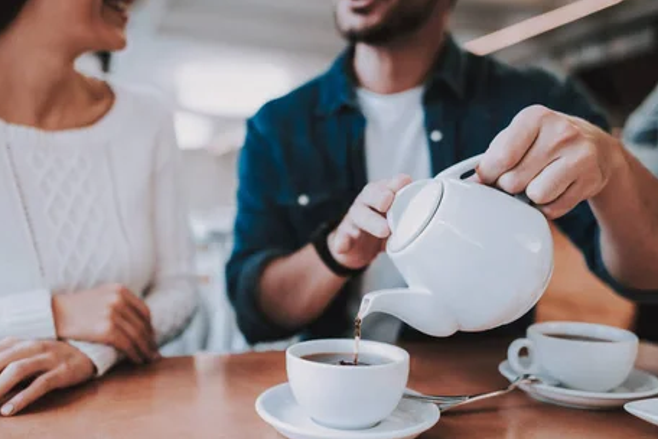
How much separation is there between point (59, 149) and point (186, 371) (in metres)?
0.52

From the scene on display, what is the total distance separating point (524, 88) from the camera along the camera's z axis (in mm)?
1462

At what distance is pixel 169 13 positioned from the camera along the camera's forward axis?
6.90m

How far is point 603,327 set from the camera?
2.81 feet

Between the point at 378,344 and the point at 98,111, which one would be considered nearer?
the point at 378,344

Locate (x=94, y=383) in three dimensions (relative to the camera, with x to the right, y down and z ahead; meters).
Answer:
(-0.31, 0.22, 0.81)

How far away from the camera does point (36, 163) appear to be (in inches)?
42.8

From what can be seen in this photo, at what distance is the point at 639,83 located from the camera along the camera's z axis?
242 inches

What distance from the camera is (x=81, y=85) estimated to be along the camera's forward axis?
4.08ft

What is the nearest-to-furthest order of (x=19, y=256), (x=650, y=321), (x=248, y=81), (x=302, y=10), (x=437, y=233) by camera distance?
(x=437, y=233), (x=19, y=256), (x=650, y=321), (x=302, y=10), (x=248, y=81)

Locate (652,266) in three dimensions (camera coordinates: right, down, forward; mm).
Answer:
(563, 83, 1115)

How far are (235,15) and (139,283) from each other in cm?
636

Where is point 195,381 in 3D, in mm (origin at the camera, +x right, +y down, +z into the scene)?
(-180, 219, 824)

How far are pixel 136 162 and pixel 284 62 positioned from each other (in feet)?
25.0

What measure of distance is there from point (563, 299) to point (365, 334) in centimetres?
61

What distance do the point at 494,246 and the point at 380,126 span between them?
0.88 metres

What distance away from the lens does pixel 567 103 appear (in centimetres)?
143

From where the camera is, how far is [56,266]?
1.09 m

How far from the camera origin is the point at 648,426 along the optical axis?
0.71m

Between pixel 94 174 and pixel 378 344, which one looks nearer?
pixel 378 344

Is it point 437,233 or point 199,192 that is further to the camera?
point 199,192

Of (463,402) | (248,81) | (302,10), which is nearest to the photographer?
(463,402)

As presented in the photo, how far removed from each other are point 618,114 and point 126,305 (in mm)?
6427
